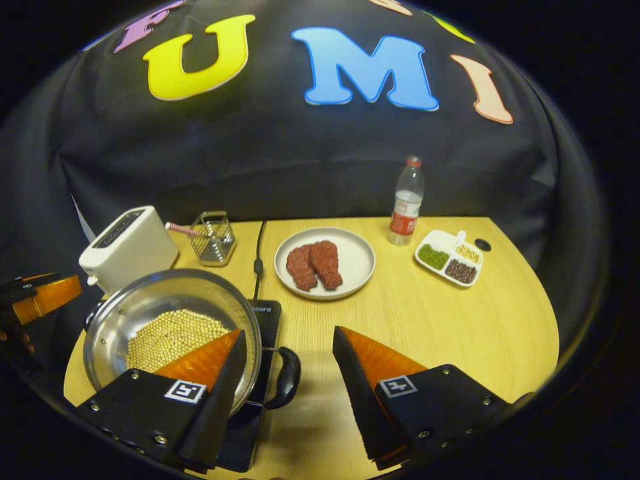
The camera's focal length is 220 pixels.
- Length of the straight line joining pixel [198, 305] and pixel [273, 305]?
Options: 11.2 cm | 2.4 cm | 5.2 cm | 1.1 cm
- 11.2 cm
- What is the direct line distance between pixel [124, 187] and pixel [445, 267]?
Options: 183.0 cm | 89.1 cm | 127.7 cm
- 89.1 cm
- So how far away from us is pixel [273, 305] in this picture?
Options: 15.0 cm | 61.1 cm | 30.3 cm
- 30.3 cm
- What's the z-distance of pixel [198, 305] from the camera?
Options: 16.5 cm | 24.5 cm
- 24.5 cm
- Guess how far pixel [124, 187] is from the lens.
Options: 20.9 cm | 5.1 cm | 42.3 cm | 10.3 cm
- 42.3 cm
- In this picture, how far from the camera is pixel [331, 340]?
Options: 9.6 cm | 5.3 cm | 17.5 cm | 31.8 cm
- 31.8 cm
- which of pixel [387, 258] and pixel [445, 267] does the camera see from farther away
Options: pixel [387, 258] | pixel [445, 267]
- pixel [387, 258]
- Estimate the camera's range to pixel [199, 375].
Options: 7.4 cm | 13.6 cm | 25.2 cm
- 7.4 cm
